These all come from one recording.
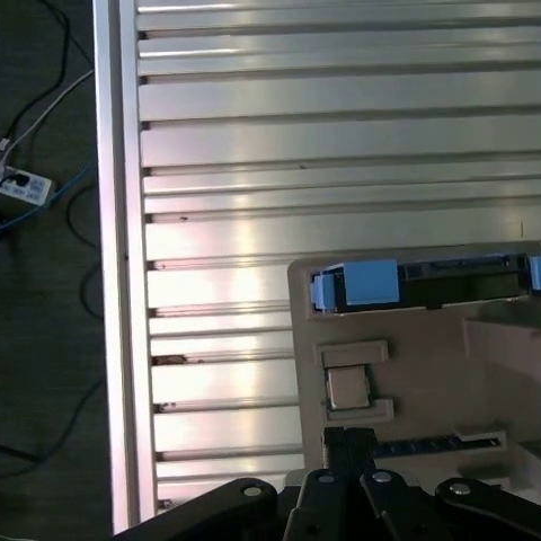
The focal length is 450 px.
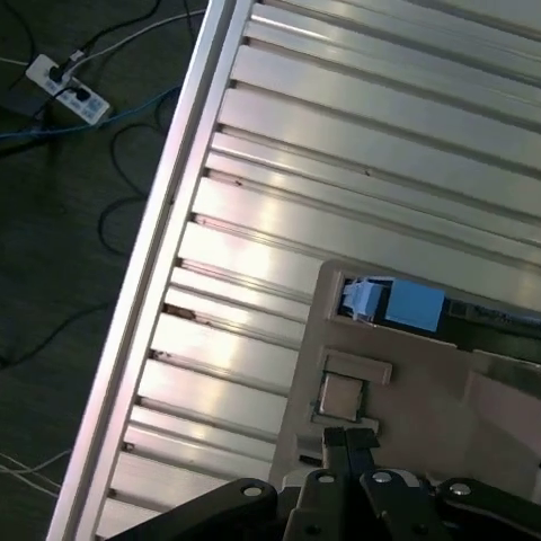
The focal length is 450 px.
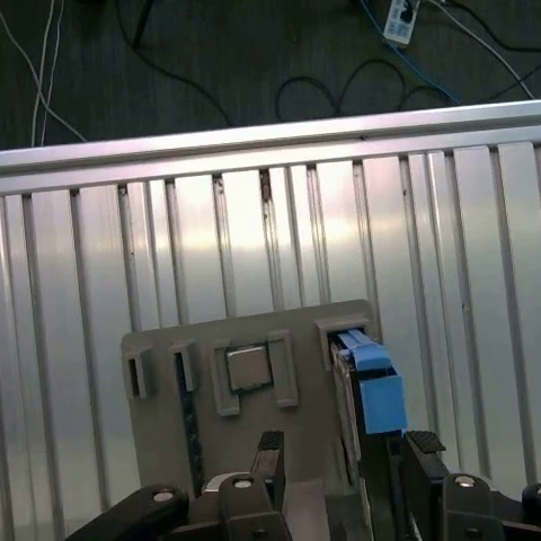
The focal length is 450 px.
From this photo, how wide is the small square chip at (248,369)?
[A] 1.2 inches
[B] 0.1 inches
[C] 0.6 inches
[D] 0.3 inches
A
